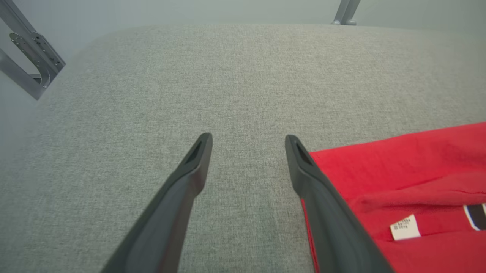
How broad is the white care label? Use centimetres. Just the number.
1.3
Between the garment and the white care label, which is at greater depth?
garment
